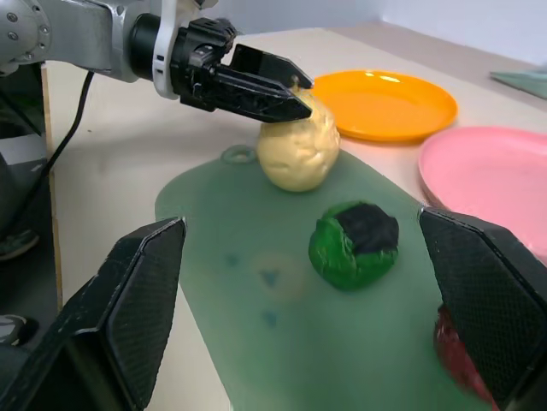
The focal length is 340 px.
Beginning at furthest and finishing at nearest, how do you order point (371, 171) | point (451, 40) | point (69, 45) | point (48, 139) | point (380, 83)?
point (451, 40)
point (380, 83)
point (48, 139)
point (371, 171)
point (69, 45)

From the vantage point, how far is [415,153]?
36.7 cm

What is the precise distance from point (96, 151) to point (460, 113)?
45.5 cm

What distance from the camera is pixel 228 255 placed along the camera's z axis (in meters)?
0.254

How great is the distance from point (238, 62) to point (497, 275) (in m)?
0.279

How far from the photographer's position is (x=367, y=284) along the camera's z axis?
0.233m

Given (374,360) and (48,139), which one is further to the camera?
(48,139)

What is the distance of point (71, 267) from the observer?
24.9 cm

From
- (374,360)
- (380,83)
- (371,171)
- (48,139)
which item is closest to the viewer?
(374,360)

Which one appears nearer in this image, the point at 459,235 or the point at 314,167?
the point at 459,235

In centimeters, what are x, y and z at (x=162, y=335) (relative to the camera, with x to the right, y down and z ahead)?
(-2.5, 3.0, 7.8)

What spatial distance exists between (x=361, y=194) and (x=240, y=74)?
0.150 m

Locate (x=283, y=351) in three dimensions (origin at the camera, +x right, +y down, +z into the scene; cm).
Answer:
(0.8, 8.5, 19.7)

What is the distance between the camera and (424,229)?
0.098 meters

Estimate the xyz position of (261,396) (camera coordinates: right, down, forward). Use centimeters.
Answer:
(-0.5, 10.1, 17.8)

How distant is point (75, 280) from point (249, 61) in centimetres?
22.4

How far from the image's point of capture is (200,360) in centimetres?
19.5

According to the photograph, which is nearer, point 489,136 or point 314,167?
point 314,167

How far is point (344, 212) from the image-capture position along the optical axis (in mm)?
215

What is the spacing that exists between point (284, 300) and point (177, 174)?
179mm

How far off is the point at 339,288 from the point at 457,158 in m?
0.224

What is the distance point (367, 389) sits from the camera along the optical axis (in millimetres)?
180

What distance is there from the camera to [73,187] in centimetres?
32.2
